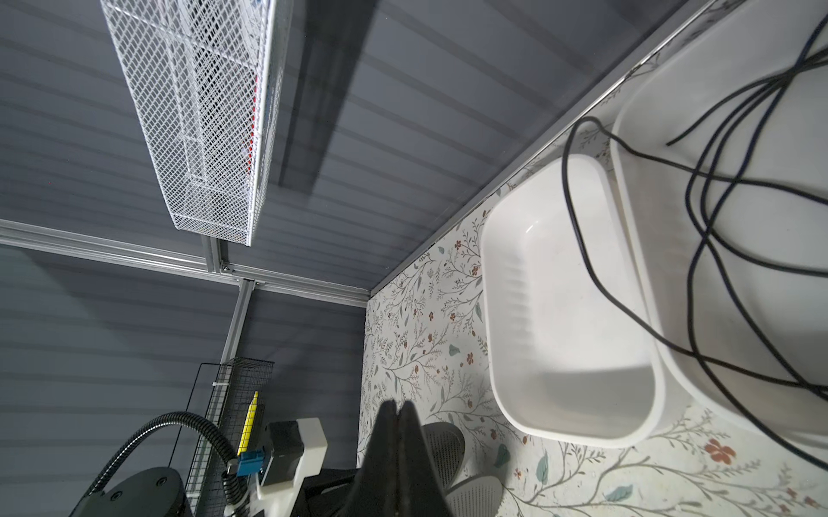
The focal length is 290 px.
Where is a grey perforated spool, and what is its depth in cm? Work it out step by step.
Location: (444, 437)
Edges: (438, 422), (456, 474)
Apparent span = sqrt((456 - 438)^2 + (474 - 422)^2) = 55 px
True span ≈ 6.9 cm
Depth = focal length * true span / apparent span = 290 * 6.9 / 55 = 36.4 cm
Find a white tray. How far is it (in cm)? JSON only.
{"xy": [743, 44], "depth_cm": 20.6}
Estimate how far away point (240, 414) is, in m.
0.74
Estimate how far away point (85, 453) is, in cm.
60.9
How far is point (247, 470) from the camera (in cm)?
21.6
